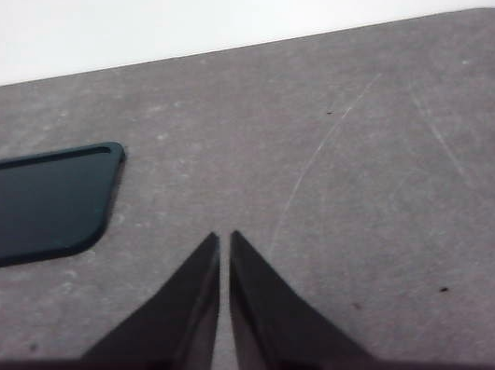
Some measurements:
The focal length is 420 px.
Q1. gripper pushed 0.5 m where it points... still short of the black tray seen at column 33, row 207? (Y/N)
A1. N

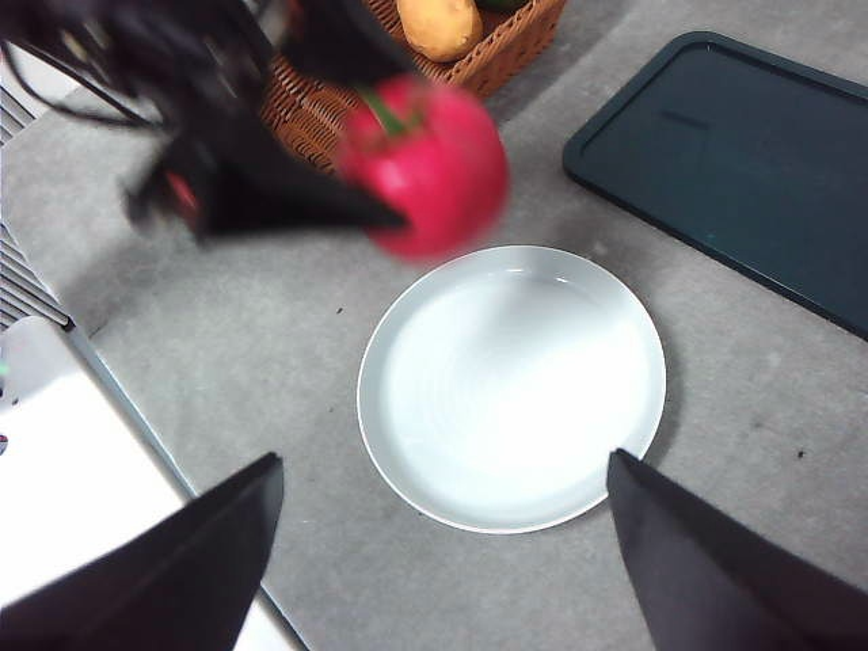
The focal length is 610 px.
Q2. gripper pushed 0.2 m where it points... still short of the black tray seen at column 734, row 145? (Y/N)
A2. Y

